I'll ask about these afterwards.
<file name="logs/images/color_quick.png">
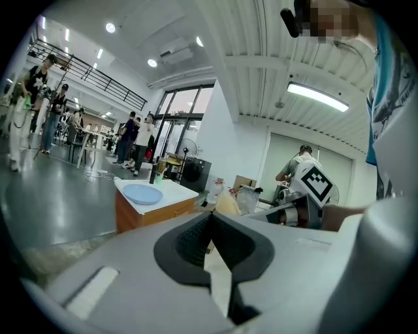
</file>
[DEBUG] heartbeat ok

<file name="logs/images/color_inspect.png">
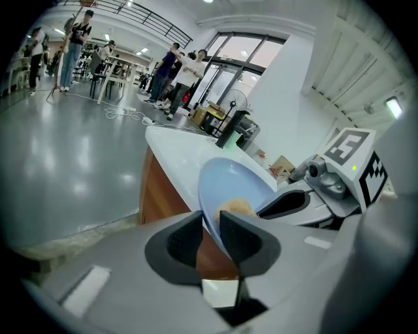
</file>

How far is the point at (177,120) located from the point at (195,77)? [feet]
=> 3 ft.
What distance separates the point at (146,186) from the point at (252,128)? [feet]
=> 6 ft.
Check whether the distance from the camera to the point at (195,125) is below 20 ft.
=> Yes.
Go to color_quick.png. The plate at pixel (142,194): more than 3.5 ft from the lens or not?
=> No.
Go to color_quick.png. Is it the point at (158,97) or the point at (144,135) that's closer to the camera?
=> The point at (144,135).
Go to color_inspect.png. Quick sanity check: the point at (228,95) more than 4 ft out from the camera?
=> Yes.
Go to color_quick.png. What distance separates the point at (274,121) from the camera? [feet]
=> 8 ft.
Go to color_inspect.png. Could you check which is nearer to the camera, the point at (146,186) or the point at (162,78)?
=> The point at (146,186).
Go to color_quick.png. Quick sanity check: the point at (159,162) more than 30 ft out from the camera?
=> No.
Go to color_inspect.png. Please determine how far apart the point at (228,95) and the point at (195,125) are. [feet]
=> 5 ft.
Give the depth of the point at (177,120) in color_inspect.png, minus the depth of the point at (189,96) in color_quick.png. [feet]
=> -7 ft.
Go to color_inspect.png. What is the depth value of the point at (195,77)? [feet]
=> 5 ft.
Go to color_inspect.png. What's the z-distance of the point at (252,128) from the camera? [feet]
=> 6 ft.
